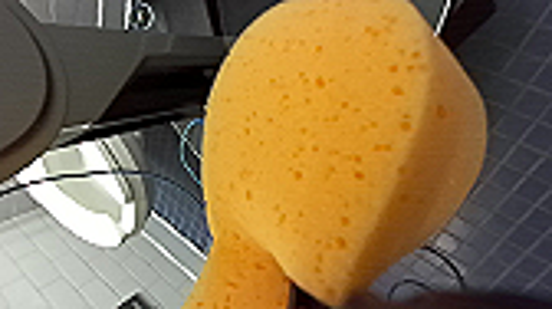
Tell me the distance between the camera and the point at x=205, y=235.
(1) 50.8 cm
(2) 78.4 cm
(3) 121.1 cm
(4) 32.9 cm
3
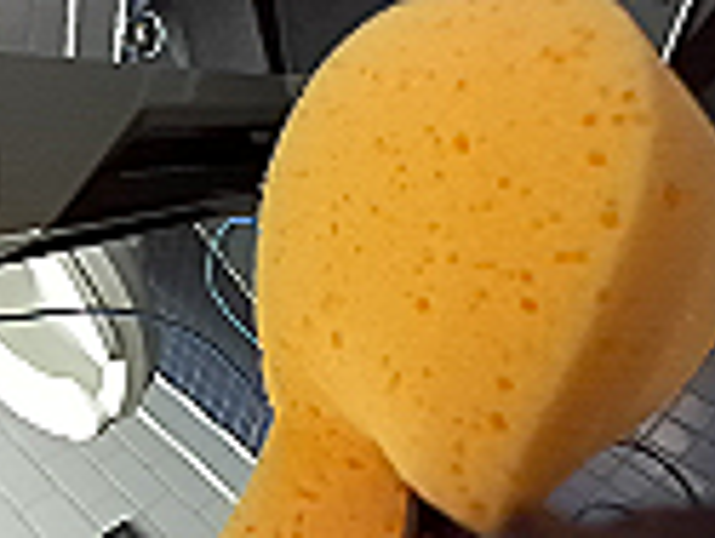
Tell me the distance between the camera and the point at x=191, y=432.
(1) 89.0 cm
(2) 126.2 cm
2
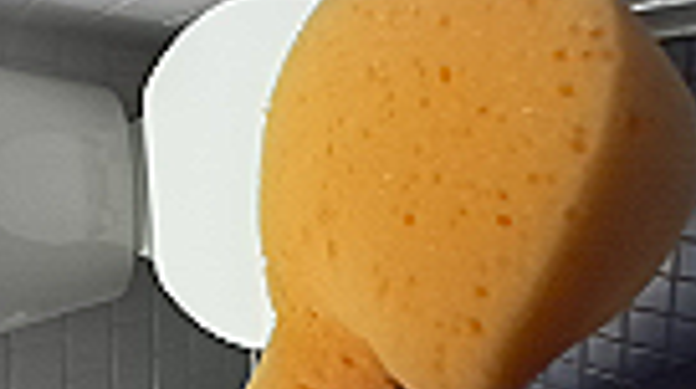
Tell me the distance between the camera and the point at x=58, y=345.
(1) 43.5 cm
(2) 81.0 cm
2
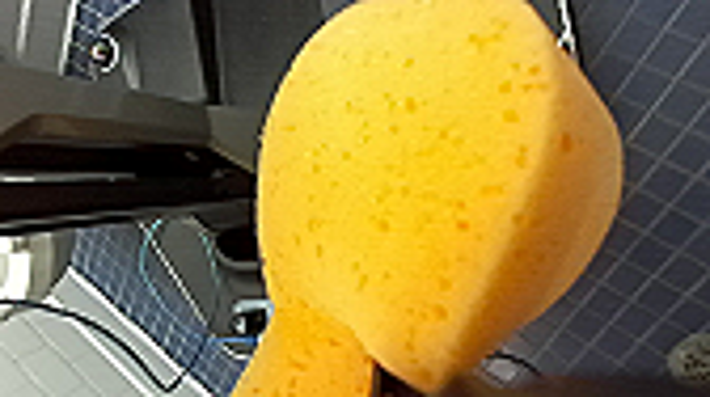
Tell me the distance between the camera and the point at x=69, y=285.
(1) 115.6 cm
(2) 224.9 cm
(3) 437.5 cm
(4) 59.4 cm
1
